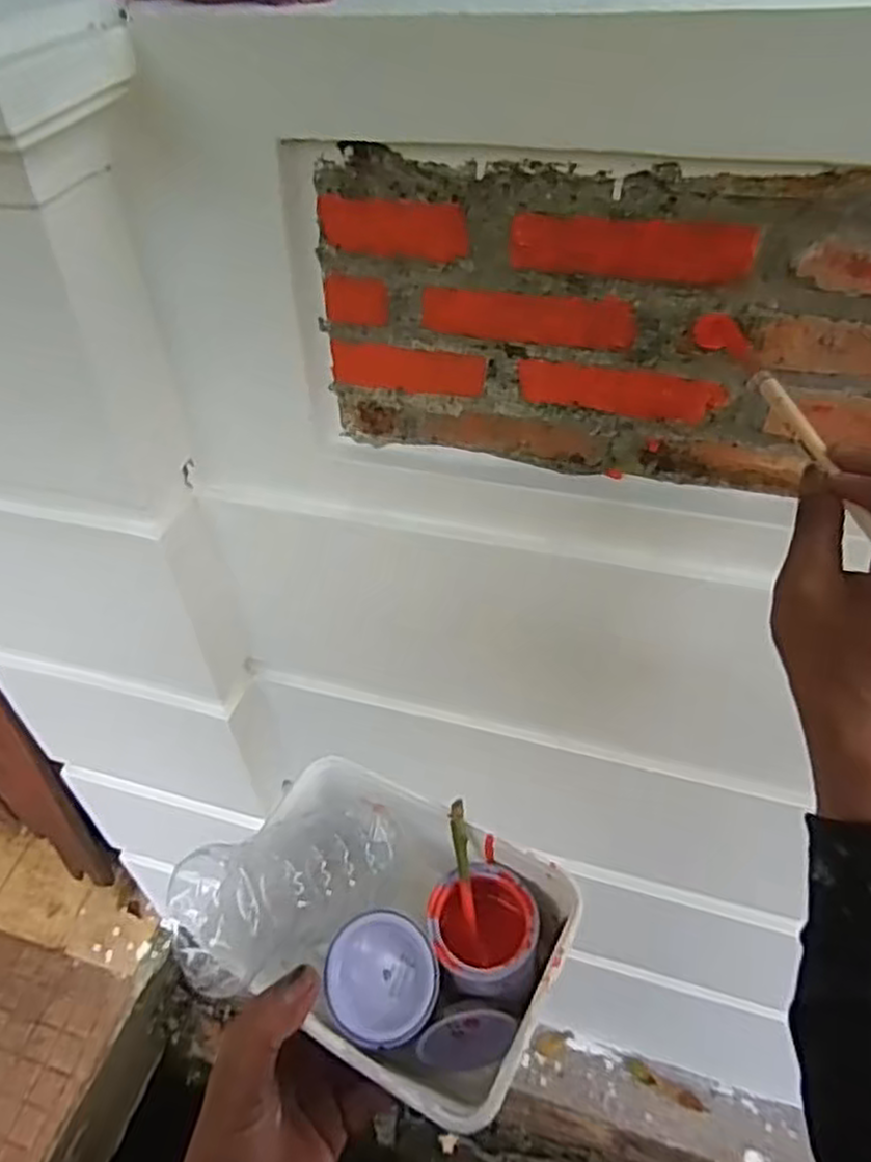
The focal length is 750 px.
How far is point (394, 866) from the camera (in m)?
0.36
